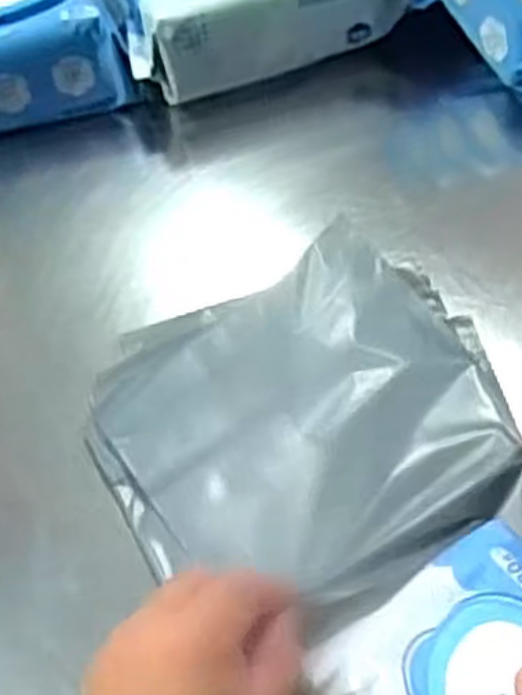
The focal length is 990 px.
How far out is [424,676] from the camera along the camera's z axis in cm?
35.9

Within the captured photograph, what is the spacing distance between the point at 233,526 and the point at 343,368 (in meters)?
0.102

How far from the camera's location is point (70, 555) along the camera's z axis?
49.8 cm

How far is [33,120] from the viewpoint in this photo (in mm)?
701

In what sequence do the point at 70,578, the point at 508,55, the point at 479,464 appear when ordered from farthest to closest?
the point at 508,55 → the point at 70,578 → the point at 479,464

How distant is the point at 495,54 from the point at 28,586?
0.437 m

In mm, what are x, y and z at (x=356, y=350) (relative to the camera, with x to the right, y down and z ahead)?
(50, 2, 520)

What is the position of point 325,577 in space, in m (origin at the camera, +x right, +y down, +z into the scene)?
(0.028, 0.099, 0.419)

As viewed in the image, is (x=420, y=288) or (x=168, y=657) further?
(x=420, y=288)

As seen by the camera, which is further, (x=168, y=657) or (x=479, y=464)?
(x=479, y=464)

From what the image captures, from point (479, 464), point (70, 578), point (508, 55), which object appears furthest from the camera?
point (508, 55)

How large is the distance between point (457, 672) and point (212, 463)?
19.5 centimetres

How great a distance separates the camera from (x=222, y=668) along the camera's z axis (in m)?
0.351

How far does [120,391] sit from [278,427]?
0.096 m

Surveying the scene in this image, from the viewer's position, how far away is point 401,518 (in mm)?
428

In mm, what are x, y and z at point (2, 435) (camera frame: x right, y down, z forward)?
(-142, 50, 555)

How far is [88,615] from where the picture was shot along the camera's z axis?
47.8cm

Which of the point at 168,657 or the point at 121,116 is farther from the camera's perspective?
the point at 121,116

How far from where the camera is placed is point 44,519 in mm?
515

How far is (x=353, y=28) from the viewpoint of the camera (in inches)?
27.00

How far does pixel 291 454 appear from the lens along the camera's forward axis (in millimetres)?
503

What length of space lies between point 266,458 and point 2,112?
329 millimetres

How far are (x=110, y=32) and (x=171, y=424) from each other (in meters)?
0.284
